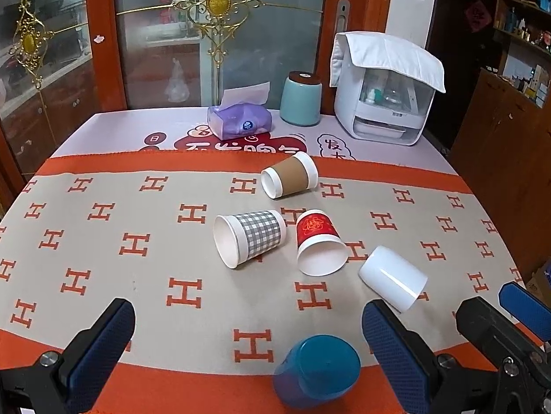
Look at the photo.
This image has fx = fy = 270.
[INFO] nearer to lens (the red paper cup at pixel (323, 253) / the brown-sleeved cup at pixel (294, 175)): the red paper cup
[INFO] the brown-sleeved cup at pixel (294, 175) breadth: 0.059 m
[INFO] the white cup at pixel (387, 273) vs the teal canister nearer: the white cup
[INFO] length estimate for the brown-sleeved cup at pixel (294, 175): 0.101 m
